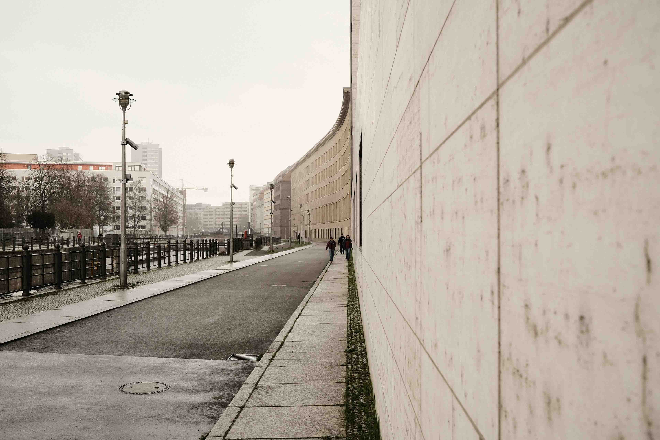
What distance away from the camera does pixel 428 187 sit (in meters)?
1.84

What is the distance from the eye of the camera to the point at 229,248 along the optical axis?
122 feet

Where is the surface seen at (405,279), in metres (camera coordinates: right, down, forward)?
(0.36, 0.29, 2.53)

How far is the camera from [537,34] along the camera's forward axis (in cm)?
84

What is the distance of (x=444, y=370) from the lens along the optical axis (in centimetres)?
156

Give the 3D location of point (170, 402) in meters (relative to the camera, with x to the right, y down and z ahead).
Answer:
(-1.83, 2.09, 6.05)

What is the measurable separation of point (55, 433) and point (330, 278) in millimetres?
16798

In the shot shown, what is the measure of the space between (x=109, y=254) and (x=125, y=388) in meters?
16.4

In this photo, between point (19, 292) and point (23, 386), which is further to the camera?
point (19, 292)

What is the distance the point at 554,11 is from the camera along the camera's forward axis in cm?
77

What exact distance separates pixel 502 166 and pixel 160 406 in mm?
5759

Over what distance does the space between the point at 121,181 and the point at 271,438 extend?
55.3 ft

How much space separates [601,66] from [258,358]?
811 centimetres

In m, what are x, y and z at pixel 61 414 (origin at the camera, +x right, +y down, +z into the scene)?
(-2.82, 2.05, 5.53)

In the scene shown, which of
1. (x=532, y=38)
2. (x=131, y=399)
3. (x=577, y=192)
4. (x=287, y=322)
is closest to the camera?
(x=577, y=192)

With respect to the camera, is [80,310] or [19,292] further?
[19,292]

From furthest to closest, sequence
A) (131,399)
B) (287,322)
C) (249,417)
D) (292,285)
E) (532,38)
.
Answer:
(292,285), (287,322), (131,399), (249,417), (532,38)

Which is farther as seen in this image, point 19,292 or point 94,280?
point 94,280

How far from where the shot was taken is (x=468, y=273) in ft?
4.25

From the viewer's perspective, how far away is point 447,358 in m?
1.52

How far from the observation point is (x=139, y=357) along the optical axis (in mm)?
8133

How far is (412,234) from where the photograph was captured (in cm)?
225

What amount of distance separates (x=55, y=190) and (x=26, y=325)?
65.9 meters
